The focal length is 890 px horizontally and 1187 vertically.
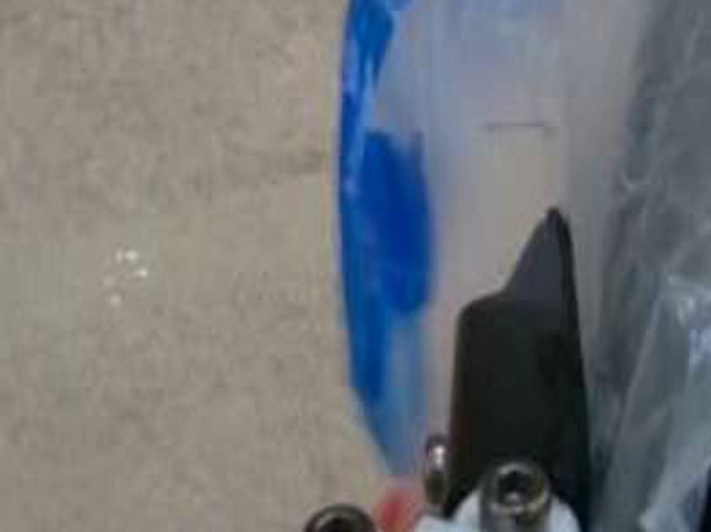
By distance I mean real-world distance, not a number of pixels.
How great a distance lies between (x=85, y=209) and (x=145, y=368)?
0.263ft

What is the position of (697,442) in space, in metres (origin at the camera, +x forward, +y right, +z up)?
(0.095, 0.039, -0.015)

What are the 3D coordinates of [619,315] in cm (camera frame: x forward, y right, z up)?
(10.7, 3.3, -0.5)

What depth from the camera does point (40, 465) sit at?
0.485 metres

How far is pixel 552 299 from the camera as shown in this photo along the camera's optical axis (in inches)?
4.44

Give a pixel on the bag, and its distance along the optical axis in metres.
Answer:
(661, 234), 0.105 metres

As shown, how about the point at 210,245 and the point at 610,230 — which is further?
the point at 210,245

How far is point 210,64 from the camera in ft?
1.907

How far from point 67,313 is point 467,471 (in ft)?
1.461

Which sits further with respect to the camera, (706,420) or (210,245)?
(210,245)

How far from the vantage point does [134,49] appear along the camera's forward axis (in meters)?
0.576

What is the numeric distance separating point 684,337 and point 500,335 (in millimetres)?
23

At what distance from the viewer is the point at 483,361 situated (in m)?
0.109

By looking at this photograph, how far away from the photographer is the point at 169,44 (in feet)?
1.907

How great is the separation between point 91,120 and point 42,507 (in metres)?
0.174

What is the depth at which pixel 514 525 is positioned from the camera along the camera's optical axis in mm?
89

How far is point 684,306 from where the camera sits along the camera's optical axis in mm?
100
